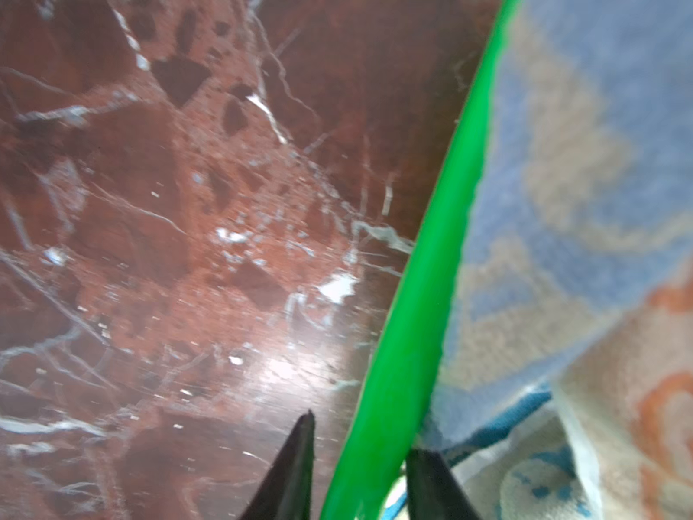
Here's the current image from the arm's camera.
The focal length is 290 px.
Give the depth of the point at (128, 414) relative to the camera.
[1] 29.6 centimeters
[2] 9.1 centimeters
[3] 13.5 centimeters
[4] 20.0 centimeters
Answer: 4
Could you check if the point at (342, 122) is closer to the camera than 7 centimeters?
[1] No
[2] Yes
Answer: 1
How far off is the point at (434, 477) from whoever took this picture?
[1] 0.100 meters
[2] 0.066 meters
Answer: 2
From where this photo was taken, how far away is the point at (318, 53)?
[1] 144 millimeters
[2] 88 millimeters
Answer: 1
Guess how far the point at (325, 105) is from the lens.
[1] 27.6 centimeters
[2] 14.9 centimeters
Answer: 2
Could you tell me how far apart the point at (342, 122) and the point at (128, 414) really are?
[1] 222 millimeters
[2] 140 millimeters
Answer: 1
